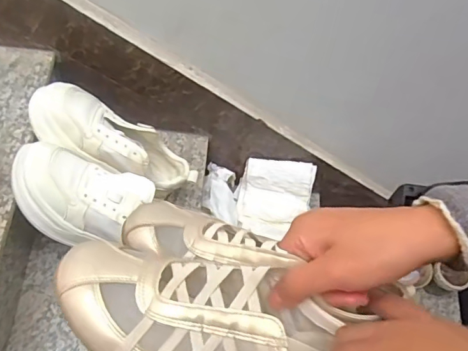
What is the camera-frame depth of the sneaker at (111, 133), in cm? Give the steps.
Opposite edges: (29, 102), (198, 173)
Real size across the line of sight ~ 26.9 cm
Size in pixels = sqrt((198 - 29)**2 + (173 - 102)**2) = 183 px
Focal length ~ 450 px
Distance from the camera = focal length * real size / size in pixels = 450 * 26.9 / 183 = 66.1 cm
